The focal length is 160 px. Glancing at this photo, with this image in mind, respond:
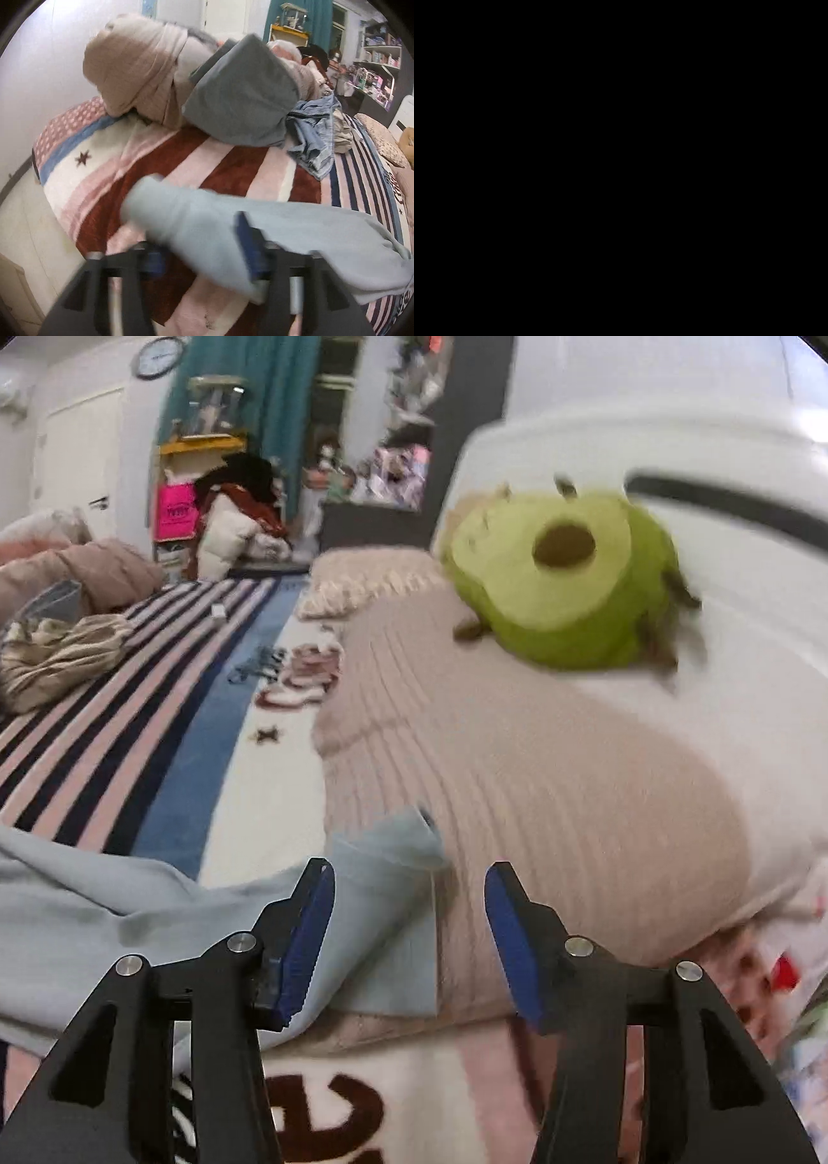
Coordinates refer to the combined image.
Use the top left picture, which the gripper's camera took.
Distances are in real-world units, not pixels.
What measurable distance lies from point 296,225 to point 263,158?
0.584 feet

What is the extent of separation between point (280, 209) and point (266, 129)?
224 mm

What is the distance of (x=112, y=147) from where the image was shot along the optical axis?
1.030 ft

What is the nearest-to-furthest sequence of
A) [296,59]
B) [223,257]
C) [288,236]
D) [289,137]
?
[223,257]
[288,236]
[289,137]
[296,59]

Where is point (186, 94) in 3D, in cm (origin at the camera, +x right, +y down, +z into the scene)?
(-3.9, -16.6, 30.2)

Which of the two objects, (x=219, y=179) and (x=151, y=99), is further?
(x=151, y=99)

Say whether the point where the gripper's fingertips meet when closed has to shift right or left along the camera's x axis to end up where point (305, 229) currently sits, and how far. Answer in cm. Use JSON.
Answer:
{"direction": "right", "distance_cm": 14.0}

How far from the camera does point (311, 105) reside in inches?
18.85

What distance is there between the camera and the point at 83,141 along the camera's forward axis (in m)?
0.326

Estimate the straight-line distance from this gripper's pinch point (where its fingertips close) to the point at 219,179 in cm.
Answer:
14.9

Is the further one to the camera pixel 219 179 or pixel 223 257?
pixel 219 179

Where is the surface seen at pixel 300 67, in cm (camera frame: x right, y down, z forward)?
(43.1, -48.3, 49.3)

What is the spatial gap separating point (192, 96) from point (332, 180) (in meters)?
0.383

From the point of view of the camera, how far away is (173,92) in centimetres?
30.2

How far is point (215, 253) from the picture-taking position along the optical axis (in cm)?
9.8

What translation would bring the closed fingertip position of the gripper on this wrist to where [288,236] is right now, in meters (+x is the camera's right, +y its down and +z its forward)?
(0.106, 0.045, 0.041)

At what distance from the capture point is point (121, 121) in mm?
389

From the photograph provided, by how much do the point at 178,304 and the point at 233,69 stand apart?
0.346m

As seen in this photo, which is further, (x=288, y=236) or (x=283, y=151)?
(x=283, y=151)

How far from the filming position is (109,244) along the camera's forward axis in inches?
7.03

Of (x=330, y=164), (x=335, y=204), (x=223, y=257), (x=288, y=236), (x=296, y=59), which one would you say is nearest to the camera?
(x=223, y=257)

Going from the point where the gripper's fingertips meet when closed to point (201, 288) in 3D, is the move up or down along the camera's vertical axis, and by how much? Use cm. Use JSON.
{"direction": "down", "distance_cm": 10.4}

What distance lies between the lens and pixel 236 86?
25.0 centimetres

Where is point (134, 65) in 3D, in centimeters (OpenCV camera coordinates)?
(-13.4, -20.4, 22.4)

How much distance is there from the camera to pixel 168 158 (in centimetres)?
30.2

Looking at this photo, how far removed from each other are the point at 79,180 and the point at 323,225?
1.468 ft

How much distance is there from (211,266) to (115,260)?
0.062 meters
